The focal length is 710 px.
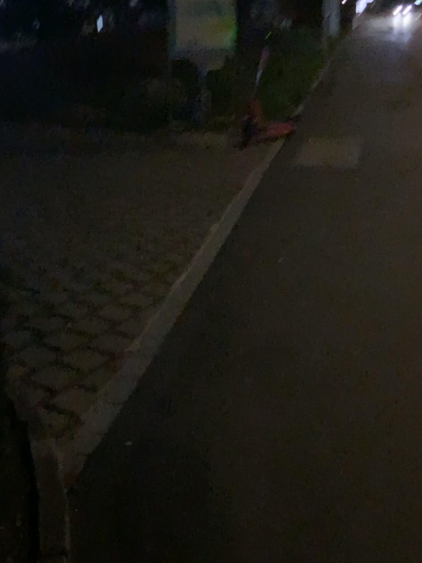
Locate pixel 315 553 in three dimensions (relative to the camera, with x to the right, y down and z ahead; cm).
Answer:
(29, 76, 200)

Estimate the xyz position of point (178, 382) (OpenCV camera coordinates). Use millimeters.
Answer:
(-135, 418, 2947)

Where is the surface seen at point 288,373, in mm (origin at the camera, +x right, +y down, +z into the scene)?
(328, 385, 3009)

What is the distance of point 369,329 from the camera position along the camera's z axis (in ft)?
11.2

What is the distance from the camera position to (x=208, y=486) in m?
2.28

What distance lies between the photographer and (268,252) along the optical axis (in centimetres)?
453

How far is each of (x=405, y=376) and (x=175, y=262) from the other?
1803 millimetres

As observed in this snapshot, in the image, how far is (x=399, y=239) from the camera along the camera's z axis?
4.74 m

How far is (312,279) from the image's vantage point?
4.07 metres

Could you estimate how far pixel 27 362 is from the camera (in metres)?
3.05

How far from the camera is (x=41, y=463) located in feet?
7.51

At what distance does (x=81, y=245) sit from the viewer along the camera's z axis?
461cm

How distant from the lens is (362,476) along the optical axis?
234cm
